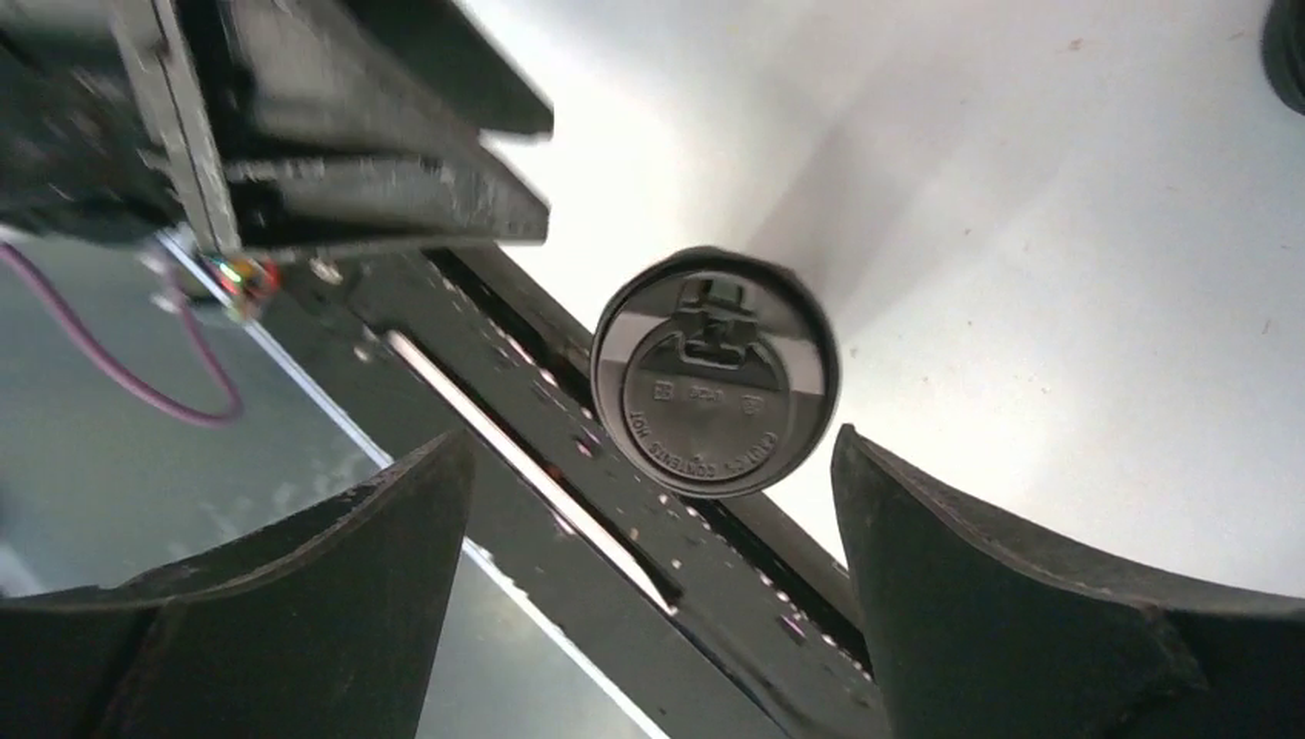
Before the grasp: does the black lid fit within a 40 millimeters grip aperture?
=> Nope
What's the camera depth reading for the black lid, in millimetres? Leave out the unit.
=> 230
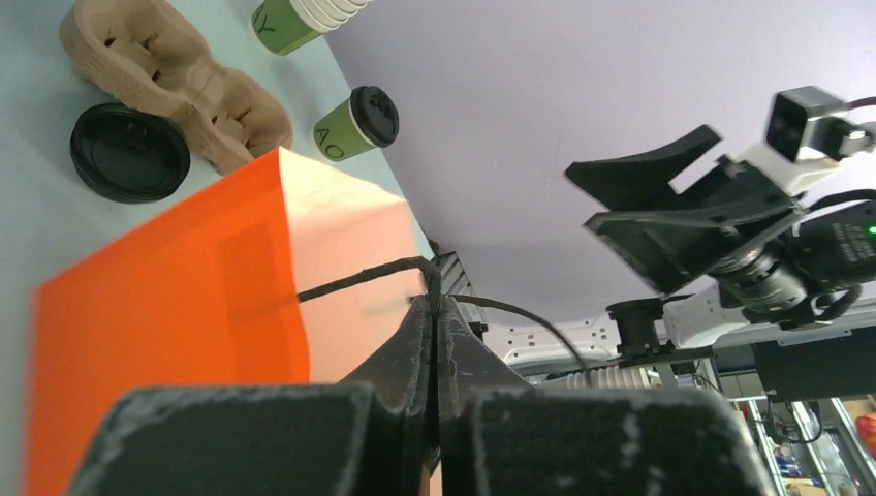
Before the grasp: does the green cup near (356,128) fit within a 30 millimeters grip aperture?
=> Nope
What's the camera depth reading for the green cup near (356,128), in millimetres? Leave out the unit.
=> 603
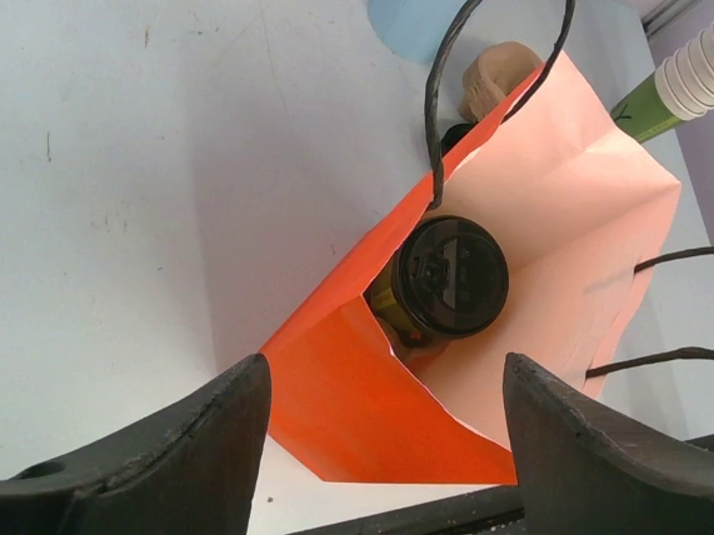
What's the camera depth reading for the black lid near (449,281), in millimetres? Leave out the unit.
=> 376
